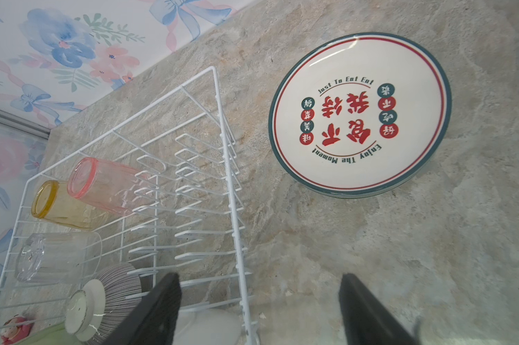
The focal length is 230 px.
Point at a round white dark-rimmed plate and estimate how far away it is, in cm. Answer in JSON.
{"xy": [358, 119], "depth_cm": 28.8}
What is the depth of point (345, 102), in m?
0.303
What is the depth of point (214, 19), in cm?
54.5
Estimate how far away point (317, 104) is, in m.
0.320
